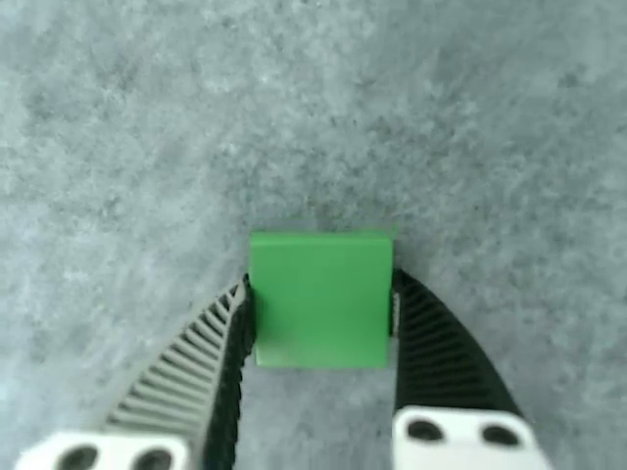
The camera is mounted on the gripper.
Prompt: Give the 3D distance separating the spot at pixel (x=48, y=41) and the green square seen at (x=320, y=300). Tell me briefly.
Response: Best guess: 10 cm.

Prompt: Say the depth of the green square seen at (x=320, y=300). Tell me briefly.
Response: 12 cm or so.

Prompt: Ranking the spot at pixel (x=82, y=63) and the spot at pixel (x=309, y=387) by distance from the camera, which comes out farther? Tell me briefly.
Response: I think the spot at pixel (x=309, y=387).

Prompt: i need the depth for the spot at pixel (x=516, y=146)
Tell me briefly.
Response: That's 12 cm.

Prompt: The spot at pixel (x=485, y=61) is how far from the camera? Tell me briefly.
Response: Approximately 11 cm.

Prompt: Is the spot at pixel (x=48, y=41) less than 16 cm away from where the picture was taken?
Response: yep

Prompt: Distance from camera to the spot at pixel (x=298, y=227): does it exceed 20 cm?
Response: nope

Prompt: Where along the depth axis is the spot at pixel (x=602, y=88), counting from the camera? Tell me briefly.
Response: It's roughly 11 cm from the lens.

